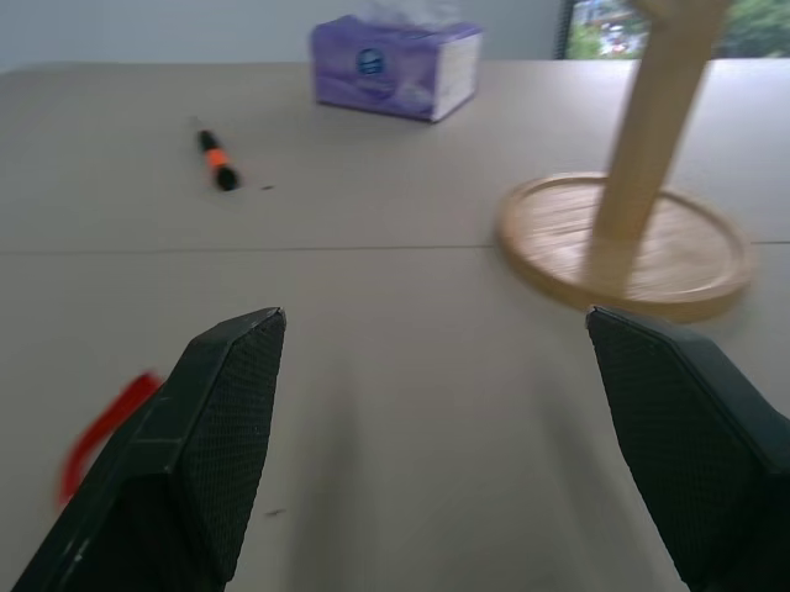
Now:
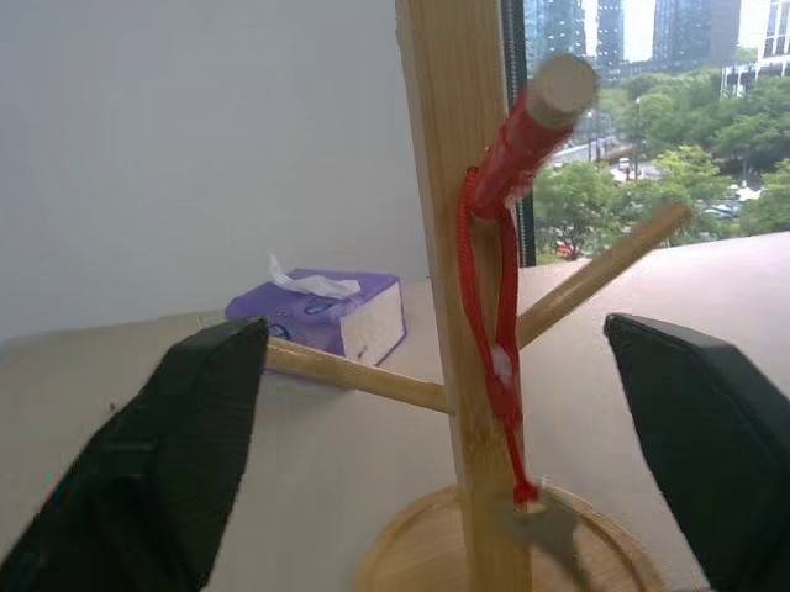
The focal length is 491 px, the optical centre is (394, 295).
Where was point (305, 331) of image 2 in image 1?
[401, 57]
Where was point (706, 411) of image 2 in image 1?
on the gripper
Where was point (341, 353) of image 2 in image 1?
[431, 86]
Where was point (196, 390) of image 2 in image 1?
on the gripper
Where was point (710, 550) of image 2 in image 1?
on the gripper
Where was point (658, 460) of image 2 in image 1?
on the gripper
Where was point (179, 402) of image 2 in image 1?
on the gripper
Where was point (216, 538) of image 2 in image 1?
on the gripper
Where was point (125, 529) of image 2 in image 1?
on the gripper
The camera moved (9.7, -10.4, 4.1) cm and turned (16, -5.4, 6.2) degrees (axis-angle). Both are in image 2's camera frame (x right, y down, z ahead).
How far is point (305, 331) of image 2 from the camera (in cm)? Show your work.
Match in image 1: (401, 57)
Lens distortion: small
Without the rotation = (401, 57) rotated by (-16, 5.4, -6.2) degrees = (428, 207)
Parallax in y = 207 - 331 = -124 px
Pixels from centre = 207 - 295 = -88 px
Depth = (focal length * move down - pixels from centre * move ahead) / parallax = (491 * (-10.4) - (-88) * 4.1) / (-124) = (-5106.4 - (-360.8)) / (-124) = -4745.6 / (-124) = 38.3 cm
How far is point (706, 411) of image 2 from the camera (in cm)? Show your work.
Match in image 1: it moves with the camera, so can't triangulate
Depth by eye ~ 7.1 cm
